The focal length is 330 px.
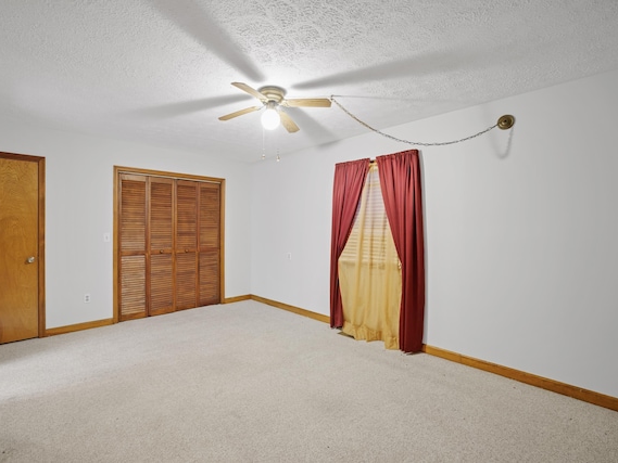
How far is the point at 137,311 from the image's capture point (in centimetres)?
458

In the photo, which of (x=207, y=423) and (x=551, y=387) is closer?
(x=207, y=423)

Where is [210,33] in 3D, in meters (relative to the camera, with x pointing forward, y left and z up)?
(1.93, 0.58, 1.17)

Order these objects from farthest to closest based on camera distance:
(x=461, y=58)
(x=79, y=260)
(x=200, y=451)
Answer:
(x=79, y=260), (x=461, y=58), (x=200, y=451)

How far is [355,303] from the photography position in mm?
4033

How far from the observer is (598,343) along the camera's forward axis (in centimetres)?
253

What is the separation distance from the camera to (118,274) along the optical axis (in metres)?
4.41

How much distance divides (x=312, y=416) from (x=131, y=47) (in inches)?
107

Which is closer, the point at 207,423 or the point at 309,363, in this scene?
the point at 207,423

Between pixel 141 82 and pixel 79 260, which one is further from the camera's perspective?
pixel 79 260

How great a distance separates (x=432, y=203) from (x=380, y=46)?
5.87 feet

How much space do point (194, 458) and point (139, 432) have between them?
1.57 ft

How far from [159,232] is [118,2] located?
3.54 meters

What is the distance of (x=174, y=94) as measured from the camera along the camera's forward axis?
282cm

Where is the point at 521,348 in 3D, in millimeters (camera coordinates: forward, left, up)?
(2877, -1814, -1002)

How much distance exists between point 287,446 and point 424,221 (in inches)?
96.6

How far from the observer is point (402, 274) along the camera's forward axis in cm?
350

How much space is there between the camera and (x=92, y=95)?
2.84 metres

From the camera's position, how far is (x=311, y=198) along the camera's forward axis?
4.75 meters

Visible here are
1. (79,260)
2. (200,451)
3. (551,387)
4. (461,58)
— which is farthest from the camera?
(79,260)

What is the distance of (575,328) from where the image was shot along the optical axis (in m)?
2.63

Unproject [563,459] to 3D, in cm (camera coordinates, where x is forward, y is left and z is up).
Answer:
(192, -144, -130)

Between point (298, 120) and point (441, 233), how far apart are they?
6.22ft
